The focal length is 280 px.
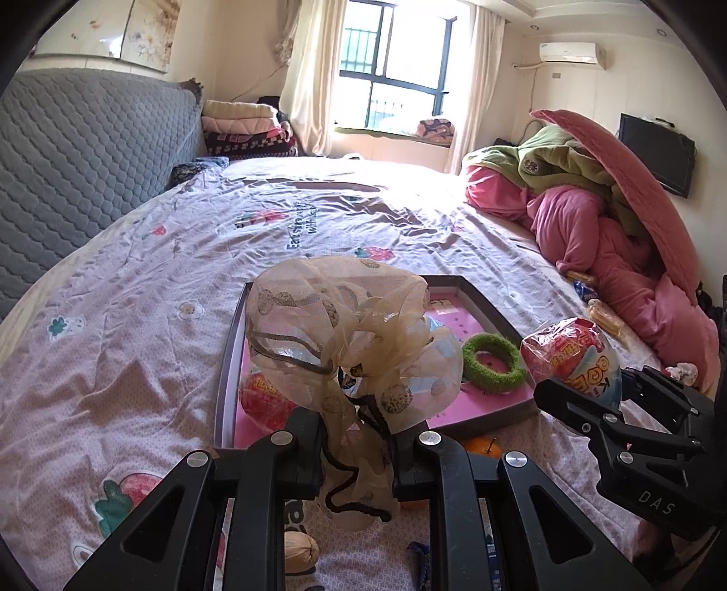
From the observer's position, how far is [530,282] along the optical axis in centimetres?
46.5

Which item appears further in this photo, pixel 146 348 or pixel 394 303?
pixel 146 348

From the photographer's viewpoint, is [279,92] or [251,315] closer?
[251,315]

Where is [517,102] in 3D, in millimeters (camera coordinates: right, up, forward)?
(1897, 2509, 2254)

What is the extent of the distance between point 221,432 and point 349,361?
5.89 inches

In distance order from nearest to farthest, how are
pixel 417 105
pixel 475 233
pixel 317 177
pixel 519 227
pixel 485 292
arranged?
pixel 485 292 → pixel 475 233 → pixel 519 227 → pixel 317 177 → pixel 417 105

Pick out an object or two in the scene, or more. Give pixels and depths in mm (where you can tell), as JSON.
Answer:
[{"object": "beige sheer dotted pouch", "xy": [336, 332], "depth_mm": 81}, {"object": "curtained window", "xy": [395, 68]}, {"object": "bed", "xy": [136, 282], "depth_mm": 330}, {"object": "orange fruit", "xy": [484, 447], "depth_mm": 179}]

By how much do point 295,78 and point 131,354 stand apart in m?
2.633

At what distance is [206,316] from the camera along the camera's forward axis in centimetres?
30.1

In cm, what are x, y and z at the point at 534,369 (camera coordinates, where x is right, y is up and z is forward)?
(10.1, -3.3, 13.8)

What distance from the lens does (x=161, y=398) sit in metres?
0.208

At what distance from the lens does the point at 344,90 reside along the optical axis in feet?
8.363

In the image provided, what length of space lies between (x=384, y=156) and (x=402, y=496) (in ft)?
9.886

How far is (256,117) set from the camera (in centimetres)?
138.5

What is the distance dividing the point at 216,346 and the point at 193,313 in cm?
6.4

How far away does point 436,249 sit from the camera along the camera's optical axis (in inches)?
21.17

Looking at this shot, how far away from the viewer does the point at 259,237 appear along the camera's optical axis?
18.92 inches

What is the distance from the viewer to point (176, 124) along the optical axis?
35.66 inches
